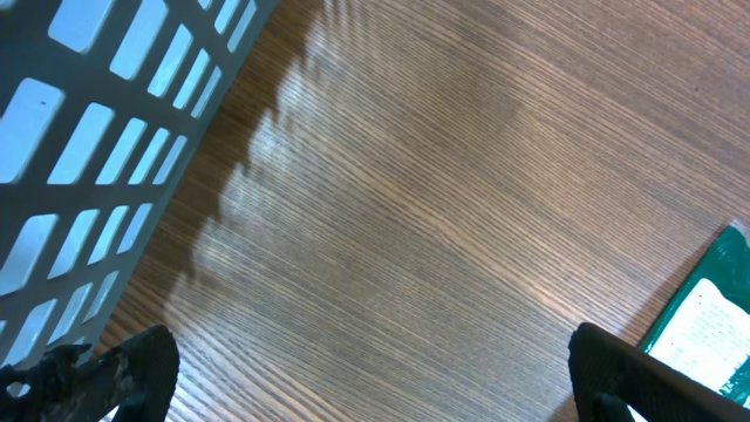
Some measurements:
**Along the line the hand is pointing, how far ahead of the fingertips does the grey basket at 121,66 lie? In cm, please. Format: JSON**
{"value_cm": 6.9}

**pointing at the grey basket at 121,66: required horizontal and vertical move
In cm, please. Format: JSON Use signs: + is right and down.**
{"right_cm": -8.8, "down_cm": -6.0}

